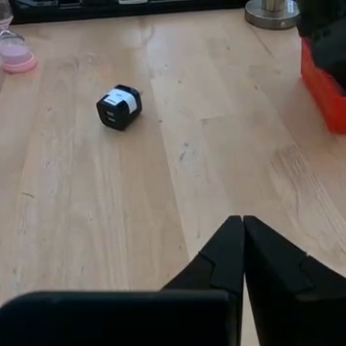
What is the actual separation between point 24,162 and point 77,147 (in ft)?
0.171

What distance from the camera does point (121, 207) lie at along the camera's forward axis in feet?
0.936

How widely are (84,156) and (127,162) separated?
0.046m

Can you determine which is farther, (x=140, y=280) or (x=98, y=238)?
(x=98, y=238)

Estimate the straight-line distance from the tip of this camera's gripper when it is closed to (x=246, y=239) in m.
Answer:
0.025

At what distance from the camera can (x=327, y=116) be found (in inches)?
13.12

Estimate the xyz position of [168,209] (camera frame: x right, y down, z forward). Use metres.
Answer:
(-0.003, 0.032, 0.280)

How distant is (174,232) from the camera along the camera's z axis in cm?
26.3

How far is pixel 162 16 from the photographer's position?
0.557m

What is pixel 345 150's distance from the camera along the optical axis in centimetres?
31.3

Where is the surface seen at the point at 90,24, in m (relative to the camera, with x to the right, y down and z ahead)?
(-0.137, -0.251, 0.544)

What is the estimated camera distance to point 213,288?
5.8 centimetres

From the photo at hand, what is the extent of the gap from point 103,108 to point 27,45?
0.251 m

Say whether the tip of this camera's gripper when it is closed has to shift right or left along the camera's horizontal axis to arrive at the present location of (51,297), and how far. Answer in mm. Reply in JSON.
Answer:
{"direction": "left", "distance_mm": 38}

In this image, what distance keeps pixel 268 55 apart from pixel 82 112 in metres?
0.280

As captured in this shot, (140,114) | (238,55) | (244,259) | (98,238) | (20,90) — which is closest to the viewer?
(244,259)

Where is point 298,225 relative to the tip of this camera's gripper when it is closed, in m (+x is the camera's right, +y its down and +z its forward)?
(0.085, 0.026, 0.151)

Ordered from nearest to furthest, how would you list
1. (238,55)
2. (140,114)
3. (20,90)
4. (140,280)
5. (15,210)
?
(140,280) < (15,210) < (140,114) < (20,90) < (238,55)

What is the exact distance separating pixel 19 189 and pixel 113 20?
0.372 m

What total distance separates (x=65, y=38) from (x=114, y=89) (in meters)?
0.227

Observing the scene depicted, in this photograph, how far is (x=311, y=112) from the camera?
14.12 inches

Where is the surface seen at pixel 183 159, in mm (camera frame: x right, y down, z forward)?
(11, -14, 320)

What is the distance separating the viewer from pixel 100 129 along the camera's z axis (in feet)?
1.176

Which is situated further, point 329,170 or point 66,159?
point 66,159

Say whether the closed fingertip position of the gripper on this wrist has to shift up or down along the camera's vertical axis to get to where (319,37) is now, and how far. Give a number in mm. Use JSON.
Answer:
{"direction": "up", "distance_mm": 141}

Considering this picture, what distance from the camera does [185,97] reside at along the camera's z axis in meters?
0.391

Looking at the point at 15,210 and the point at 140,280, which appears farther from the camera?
the point at 15,210
